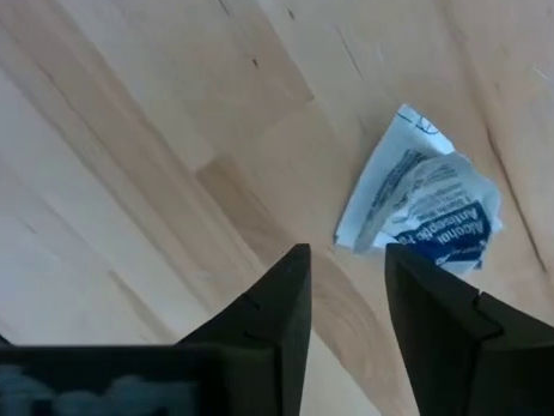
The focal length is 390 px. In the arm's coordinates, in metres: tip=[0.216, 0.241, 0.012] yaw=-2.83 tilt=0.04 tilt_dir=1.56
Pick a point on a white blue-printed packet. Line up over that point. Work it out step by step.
White blue-printed packet: pixel (424, 202)
Where the gripper would land: (354, 232)
Offset right in the picture ≈ 0.020 m
Offset up in the picture ≈ 0.013 m
Picture right, in the arm's axes = (cos(yaw), sin(yaw)) = (cos(-2.83), sin(-2.83)) = (-0.952, -0.307)
Picture up, in the arm's axes = (-sin(yaw), cos(yaw)) = (0.307, -0.952)
Move = offset right * picture right + offset up * picture up = 0.020 * (-0.952, -0.307) + 0.013 * (0.307, -0.952) = (-0.015, -0.019) m
New position = tip + move = (0.216, 0.241) + (-0.015, -0.019) = (0.201, 0.222) m
Length of the move = sqrt((-0.015)^2 + (-0.019)^2) = 0.024 m
Already lined up (within 0.02 m)? 0.024 >= 0.02, so no
